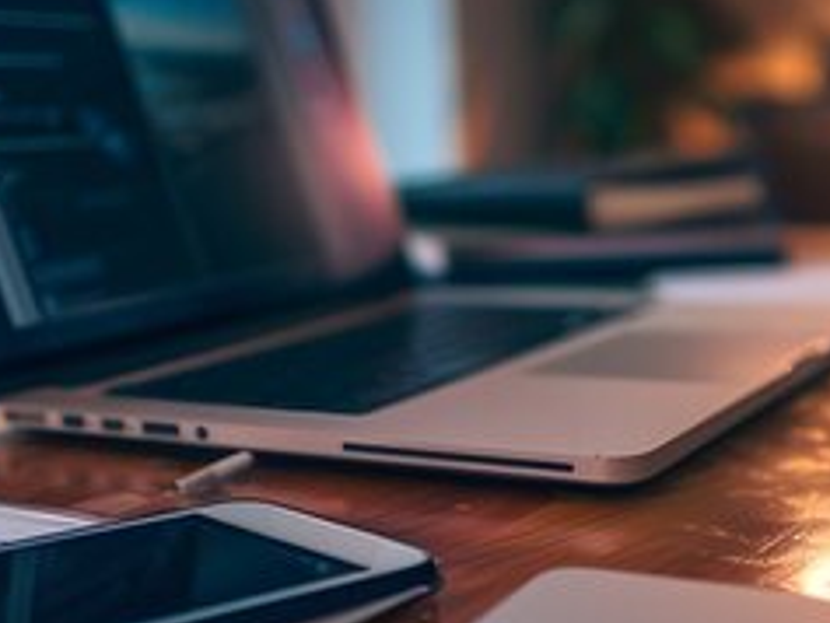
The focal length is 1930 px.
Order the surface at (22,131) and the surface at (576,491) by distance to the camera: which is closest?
the surface at (576,491)

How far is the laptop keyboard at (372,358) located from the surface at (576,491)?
13.7 cm

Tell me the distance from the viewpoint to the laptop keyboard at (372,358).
58.7 cm

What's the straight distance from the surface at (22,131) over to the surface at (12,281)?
5.1 cm

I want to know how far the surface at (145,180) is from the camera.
61.9 cm

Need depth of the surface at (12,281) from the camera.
54.5 cm

